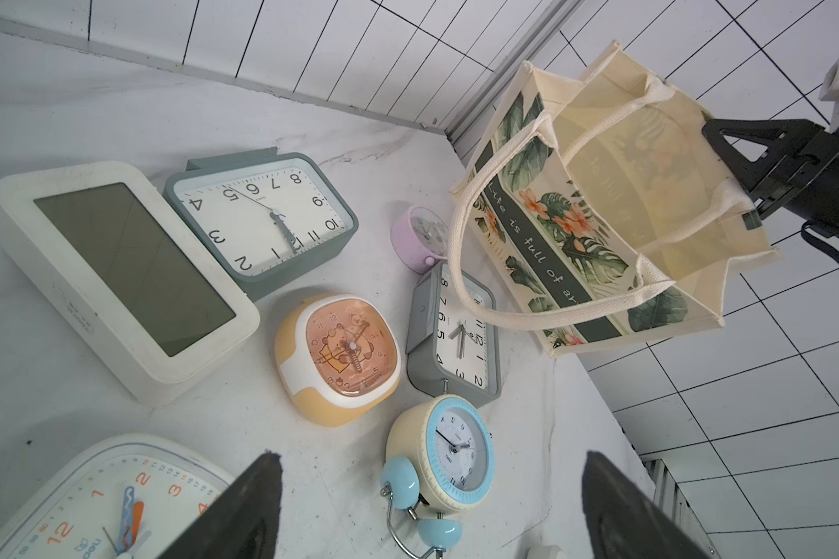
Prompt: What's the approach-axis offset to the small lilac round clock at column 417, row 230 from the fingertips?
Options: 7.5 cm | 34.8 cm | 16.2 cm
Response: 34.8 cm

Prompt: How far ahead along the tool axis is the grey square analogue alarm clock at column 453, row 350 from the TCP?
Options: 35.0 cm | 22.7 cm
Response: 22.7 cm

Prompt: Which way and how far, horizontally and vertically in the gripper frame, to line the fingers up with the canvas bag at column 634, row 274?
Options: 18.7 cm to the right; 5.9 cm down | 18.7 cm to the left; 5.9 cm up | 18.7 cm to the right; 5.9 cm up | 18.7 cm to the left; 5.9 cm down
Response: 18.7 cm to the right; 5.9 cm down

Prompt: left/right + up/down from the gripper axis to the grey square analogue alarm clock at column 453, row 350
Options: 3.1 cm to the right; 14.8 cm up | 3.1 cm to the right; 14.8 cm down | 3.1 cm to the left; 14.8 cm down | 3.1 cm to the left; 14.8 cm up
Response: 3.1 cm to the right; 14.8 cm down

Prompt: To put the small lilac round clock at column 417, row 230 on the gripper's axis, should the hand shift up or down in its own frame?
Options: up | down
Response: down

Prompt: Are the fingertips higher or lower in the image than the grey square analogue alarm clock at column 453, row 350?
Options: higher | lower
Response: lower

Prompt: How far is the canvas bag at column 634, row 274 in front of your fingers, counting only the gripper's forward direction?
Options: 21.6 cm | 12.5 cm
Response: 21.6 cm

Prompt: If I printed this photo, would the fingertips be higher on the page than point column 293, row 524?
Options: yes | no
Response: yes

